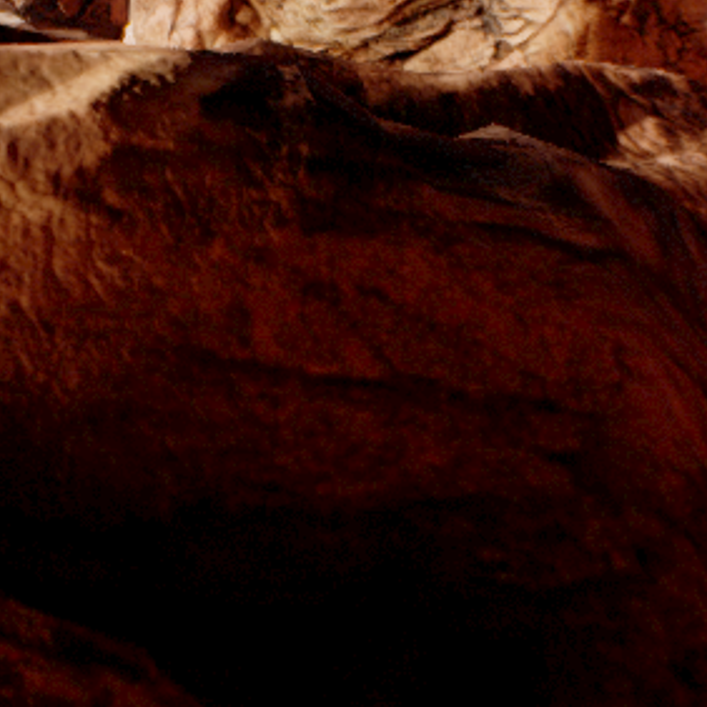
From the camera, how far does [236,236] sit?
3.91 m

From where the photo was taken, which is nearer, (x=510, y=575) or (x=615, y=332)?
(x=510, y=575)

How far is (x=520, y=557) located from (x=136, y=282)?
2.42m

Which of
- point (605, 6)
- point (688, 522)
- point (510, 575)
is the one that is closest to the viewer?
point (510, 575)

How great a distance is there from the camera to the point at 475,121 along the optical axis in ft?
26.6

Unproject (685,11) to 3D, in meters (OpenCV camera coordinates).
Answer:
(10.43, -10.99, 26.14)

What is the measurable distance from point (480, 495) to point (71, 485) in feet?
6.78

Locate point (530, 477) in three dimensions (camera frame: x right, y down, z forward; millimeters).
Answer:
(913, 643, 4462)

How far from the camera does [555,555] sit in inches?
174

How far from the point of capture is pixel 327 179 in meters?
4.09

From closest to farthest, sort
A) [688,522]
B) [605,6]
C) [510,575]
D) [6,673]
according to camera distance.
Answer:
1. [6,673]
2. [510,575]
3. [688,522]
4. [605,6]

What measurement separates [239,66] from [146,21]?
28.9 meters

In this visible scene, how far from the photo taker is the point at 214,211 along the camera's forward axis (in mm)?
3916

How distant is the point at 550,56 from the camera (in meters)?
25.9

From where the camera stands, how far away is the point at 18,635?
143 inches

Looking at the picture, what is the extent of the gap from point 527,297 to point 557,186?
6.66ft

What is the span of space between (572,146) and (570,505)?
5.03 meters

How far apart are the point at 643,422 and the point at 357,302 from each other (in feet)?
5.73

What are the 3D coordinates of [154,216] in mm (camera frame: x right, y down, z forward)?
(-1000, -685, 3857)

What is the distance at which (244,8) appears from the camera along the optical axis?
1095 inches

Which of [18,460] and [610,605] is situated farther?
[610,605]

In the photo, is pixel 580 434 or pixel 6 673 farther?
pixel 580 434

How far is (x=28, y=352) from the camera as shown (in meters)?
3.66
